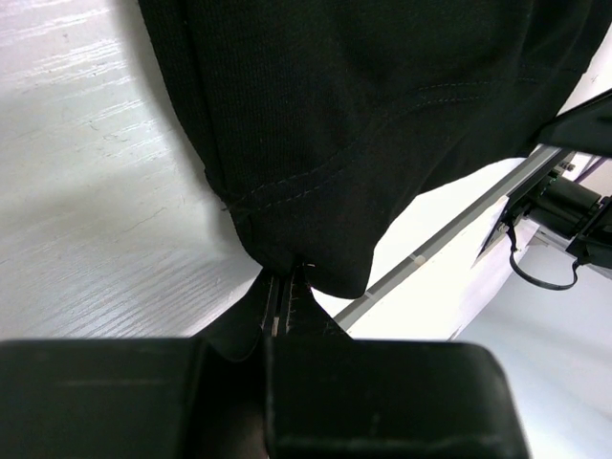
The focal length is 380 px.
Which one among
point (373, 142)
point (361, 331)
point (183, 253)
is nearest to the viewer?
point (183, 253)

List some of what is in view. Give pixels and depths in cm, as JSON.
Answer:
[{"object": "cloth", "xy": [363, 115], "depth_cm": 13.7}]

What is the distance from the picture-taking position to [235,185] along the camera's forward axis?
11.4 centimetres

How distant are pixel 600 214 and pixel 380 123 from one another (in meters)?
0.400

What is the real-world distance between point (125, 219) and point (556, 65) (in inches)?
10.41

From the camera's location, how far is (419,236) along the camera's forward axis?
0.943 ft

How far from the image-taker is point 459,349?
0.033 meters

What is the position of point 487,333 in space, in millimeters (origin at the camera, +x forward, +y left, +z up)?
(1059, -535, -284)

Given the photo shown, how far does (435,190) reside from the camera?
0.834ft

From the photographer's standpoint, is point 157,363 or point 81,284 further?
point 81,284

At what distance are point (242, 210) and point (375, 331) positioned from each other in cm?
24.5

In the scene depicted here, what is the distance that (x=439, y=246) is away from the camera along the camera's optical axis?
0.330 metres

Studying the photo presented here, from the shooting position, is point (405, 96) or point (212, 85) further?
point (405, 96)

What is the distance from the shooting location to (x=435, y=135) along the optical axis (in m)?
0.175

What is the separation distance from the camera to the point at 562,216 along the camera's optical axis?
0.435 m

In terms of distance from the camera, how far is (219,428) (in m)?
0.051

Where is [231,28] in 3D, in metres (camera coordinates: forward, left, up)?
(0.084, 0.015, 0.046)

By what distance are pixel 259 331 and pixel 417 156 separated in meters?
0.126
